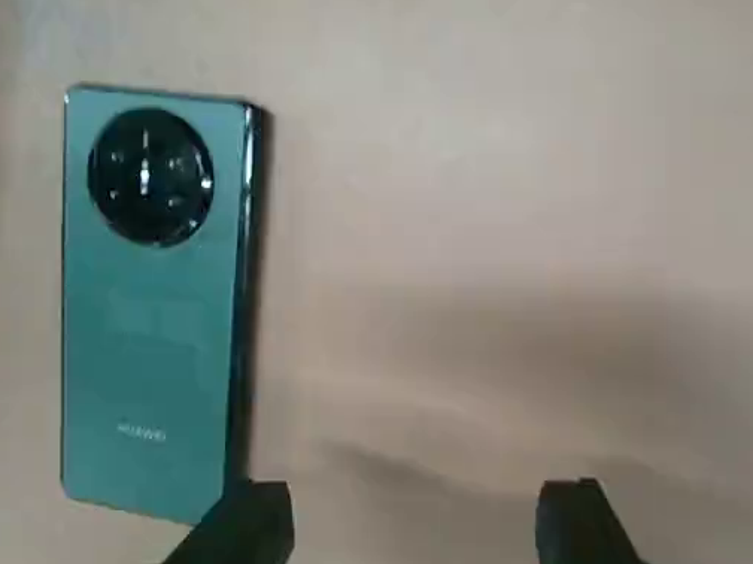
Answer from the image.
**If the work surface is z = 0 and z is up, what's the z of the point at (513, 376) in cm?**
0.0 cm.

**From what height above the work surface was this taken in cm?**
19.1 cm.

